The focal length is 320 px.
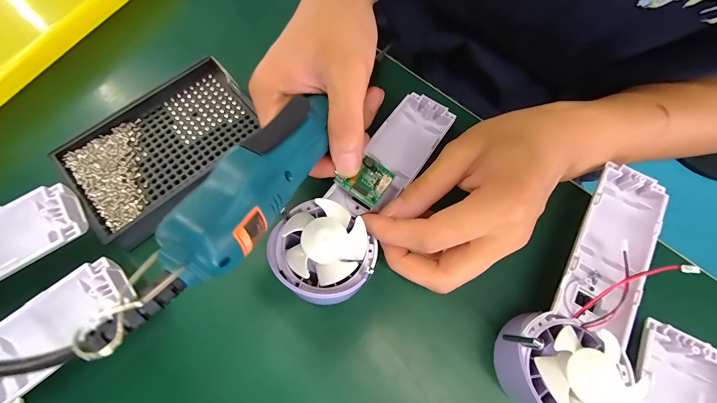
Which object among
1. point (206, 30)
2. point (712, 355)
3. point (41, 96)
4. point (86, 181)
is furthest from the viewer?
point (206, 30)

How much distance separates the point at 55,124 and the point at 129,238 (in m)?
0.177

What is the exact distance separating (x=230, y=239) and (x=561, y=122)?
0.660 feet

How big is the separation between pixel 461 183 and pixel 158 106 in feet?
0.784

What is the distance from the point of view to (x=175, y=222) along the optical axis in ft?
0.414

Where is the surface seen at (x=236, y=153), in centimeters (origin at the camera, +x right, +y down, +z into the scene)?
(-5.5, -2.2, 14.3)

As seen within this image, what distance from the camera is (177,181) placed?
232 millimetres

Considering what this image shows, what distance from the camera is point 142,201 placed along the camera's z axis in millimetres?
225

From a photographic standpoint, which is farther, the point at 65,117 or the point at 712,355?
the point at 65,117

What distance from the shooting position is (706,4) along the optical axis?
0.187 meters

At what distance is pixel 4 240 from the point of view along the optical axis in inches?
8.13

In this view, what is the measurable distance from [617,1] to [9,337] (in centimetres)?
42.3

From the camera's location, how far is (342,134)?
0.615 ft

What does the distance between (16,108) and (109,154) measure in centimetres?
12.5

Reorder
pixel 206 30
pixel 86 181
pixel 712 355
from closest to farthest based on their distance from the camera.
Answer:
pixel 712 355 < pixel 86 181 < pixel 206 30

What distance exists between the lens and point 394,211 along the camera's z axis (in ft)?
0.637

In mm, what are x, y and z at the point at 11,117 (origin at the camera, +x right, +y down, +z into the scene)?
(-299, -72, 273)

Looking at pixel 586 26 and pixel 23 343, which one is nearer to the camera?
pixel 23 343

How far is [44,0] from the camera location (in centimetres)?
30.0

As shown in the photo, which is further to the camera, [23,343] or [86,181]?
[86,181]

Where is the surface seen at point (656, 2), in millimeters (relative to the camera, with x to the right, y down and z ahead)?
(184, -123, 196)

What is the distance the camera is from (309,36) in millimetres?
188
